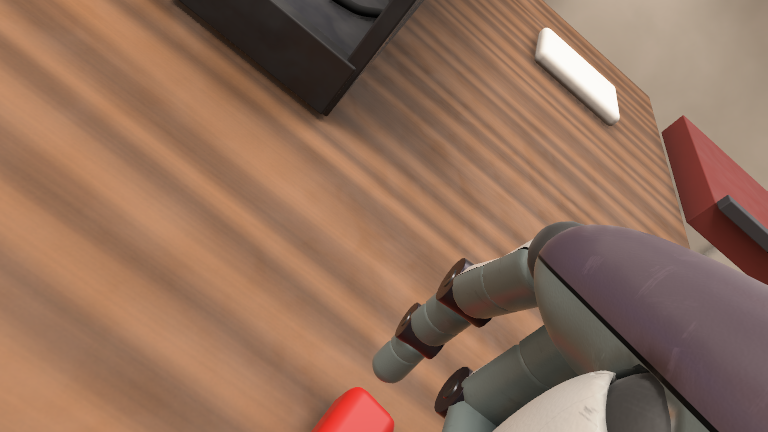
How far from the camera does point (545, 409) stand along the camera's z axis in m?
0.083

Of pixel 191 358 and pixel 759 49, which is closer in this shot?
pixel 191 358

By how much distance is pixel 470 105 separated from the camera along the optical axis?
2.211 ft

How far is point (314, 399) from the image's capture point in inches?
12.31

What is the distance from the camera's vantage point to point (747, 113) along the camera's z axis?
1.879m

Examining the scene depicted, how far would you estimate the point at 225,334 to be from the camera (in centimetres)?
30.4

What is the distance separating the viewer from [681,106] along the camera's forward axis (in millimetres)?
1919

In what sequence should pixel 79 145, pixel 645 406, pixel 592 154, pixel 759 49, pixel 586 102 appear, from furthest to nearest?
pixel 759 49 → pixel 586 102 → pixel 592 154 → pixel 79 145 → pixel 645 406

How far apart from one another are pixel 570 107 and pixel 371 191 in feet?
1.790

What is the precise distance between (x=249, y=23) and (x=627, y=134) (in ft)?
2.456

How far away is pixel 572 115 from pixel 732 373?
0.860 metres

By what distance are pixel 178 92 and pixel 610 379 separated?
1.210 ft

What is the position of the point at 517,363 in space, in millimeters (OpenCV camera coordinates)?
(34, 38, 154)

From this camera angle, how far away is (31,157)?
30.0 centimetres

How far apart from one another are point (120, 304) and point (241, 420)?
79 mm

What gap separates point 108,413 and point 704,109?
2053 millimetres

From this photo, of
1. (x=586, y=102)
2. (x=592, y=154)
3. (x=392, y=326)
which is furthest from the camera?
(x=586, y=102)

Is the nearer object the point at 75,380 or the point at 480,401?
the point at 480,401

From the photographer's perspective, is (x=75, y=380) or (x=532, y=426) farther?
(x=75, y=380)

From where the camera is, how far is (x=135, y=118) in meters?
0.358

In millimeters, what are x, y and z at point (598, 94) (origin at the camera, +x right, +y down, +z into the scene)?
(337, -191, 940)

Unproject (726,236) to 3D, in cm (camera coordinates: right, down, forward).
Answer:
(50.8, 3.0, 88.8)

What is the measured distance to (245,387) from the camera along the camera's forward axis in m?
0.293
